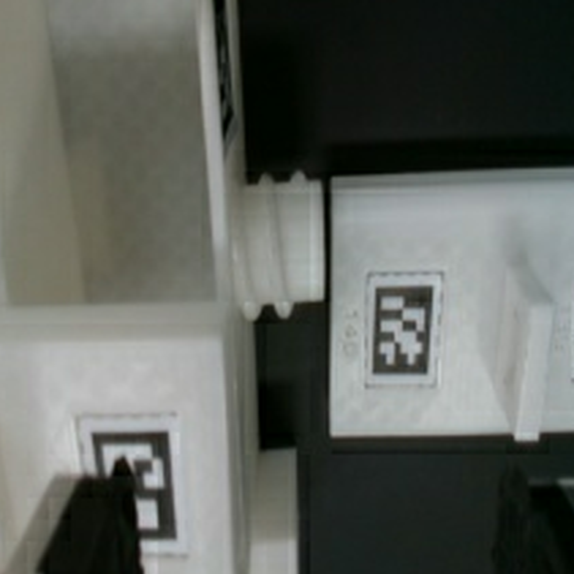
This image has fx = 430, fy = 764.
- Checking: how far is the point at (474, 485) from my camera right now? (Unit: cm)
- roughly 18.1 cm
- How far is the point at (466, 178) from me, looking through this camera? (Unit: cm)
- roughly 14.4 cm
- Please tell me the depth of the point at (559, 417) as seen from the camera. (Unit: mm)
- roughly 157 mm
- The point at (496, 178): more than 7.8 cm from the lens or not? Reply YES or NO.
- YES
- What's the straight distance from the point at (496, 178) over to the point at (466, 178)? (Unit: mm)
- roughly 10 mm
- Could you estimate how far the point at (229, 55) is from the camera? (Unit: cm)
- roughly 12.3 cm
